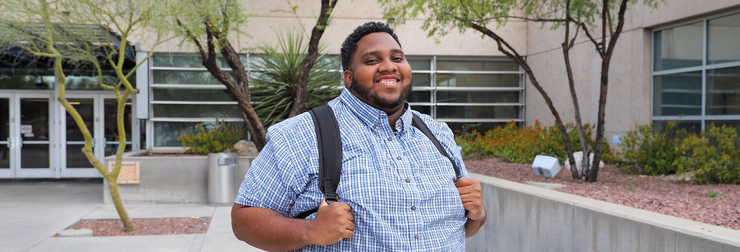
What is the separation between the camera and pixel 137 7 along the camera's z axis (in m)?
7.50

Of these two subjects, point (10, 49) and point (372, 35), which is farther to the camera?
point (10, 49)

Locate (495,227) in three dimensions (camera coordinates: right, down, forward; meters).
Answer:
(1.12, 0.92, 5.43)

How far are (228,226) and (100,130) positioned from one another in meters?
7.57

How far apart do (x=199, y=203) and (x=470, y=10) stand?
5401 millimetres

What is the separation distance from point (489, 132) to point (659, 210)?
8059 mm

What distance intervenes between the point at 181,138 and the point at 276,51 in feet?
7.98

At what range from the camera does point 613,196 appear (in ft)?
18.8

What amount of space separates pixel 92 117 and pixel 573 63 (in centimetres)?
1059

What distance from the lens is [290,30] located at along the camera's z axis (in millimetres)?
12769

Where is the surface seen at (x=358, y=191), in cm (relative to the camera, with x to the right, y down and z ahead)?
(-3, 17, 160)

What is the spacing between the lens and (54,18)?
845 centimetres

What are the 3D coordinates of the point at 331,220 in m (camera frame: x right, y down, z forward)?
(-0.10, 0.24, 1.54)

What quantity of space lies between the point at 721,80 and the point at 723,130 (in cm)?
205

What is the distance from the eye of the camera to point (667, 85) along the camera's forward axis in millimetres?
10171

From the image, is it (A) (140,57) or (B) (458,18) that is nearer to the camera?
(B) (458,18)

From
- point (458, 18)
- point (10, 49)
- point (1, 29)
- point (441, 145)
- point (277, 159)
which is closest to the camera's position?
point (277, 159)

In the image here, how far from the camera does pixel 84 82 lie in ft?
44.7

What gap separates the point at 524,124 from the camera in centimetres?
1431

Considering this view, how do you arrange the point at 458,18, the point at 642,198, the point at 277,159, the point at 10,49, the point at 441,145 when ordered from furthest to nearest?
the point at 10,49 → the point at 458,18 → the point at 642,198 → the point at 441,145 → the point at 277,159

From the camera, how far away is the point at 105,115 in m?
13.8

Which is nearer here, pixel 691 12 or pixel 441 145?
pixel 441 145

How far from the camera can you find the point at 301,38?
1176 centimetres
